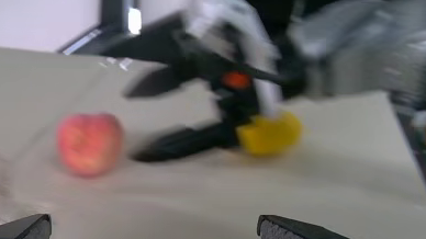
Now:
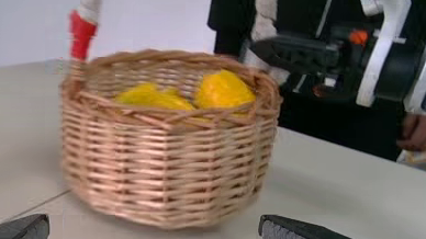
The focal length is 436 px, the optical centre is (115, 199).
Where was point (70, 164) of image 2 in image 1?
out of view
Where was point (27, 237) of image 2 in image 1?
on the gripper
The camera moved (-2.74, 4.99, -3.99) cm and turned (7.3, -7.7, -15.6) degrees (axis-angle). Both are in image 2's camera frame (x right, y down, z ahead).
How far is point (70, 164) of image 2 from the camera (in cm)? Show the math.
Match in image 1: out of view, so can't triangulate
Estimated depth ≈ 37.0 cm
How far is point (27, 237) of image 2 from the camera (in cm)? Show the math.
Match in image 1: it moves with the camera, so can't triangulate
Estimated depth ≈ 8.6 cm
